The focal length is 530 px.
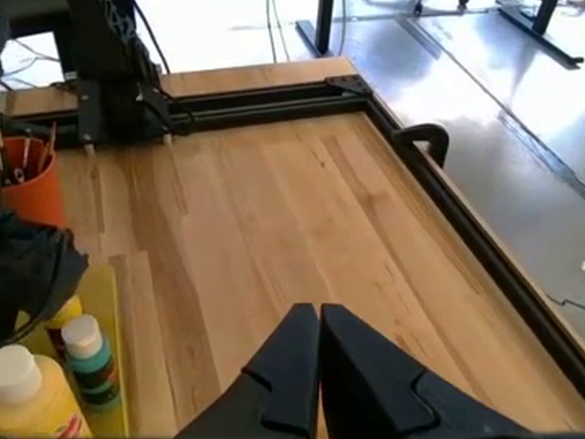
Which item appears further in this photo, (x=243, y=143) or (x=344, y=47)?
(x=344, y=47)

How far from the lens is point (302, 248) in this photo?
606mm

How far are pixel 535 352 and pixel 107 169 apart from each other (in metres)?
0.55

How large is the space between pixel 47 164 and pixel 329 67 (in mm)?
559

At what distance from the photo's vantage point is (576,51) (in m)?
3.06

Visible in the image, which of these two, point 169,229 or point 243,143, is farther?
point 243,143

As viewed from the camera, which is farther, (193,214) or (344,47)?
(344,47)

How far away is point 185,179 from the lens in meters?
0.69

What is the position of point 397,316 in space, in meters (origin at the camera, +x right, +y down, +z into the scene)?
(0.108, 0.101, 0.543)

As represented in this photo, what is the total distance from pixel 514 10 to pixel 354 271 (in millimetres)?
3455

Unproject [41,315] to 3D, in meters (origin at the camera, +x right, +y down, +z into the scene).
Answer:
(-0.173, 0.066, 0.352)

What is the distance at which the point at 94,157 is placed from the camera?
710mm

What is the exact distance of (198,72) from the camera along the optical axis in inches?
35.25

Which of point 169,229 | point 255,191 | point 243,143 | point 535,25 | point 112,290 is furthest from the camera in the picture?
point 535,25

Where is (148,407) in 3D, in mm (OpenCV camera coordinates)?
(-126, 165, 450)

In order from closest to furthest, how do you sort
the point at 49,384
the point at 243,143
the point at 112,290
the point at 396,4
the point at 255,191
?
the point at 49,384 < the point at 112,290 < the point at 255,191 < the point at 243,143 < the point at 396,4

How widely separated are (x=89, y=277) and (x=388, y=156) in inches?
17.62

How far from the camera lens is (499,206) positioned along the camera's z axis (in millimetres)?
2026

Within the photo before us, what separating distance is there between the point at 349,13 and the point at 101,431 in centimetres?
329.7

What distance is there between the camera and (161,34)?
2.94 metres

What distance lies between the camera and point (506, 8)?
3436 millimetres

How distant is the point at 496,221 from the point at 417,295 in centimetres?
152.9

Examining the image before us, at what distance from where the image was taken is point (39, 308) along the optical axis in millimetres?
356
